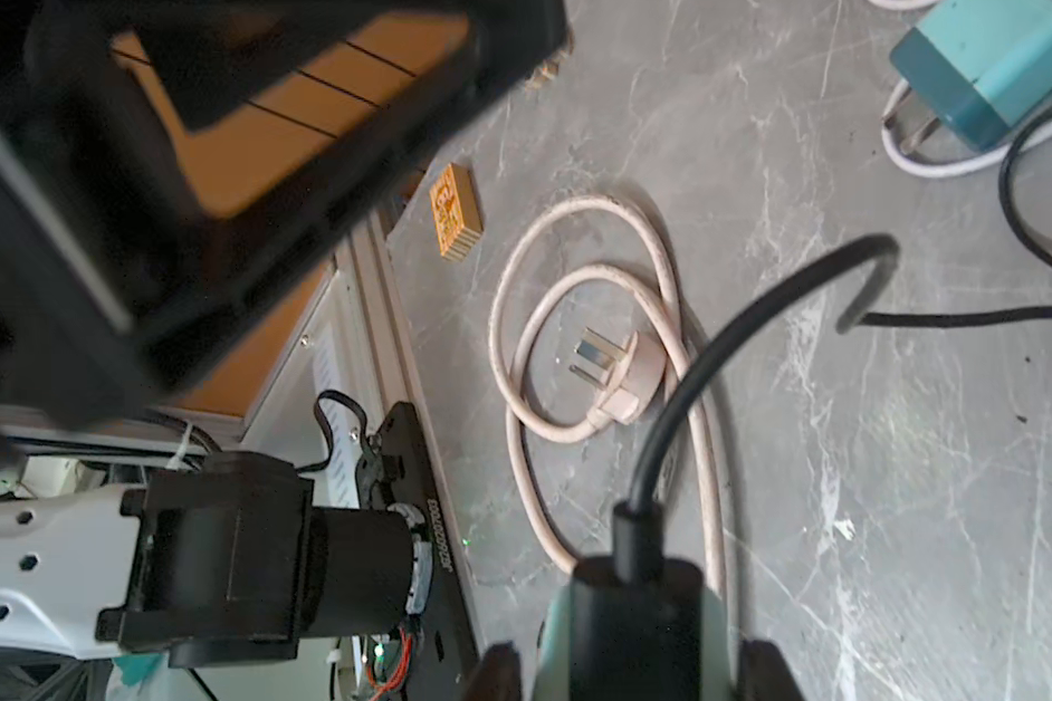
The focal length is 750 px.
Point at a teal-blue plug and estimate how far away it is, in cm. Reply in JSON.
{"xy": [997, 42], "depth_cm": 23.0}
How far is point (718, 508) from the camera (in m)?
0.28
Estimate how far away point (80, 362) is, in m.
0.10
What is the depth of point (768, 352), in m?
0.30
